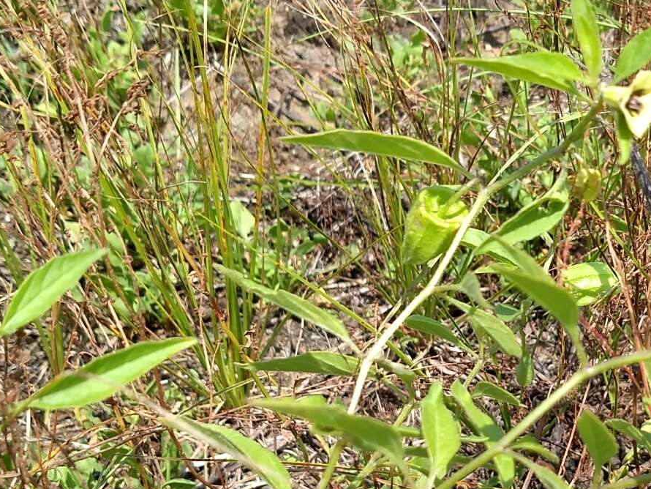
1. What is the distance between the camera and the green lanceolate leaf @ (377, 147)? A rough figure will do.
50cm
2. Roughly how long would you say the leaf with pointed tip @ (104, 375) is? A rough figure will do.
5cm
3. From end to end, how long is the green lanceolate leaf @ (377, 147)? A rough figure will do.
5cm
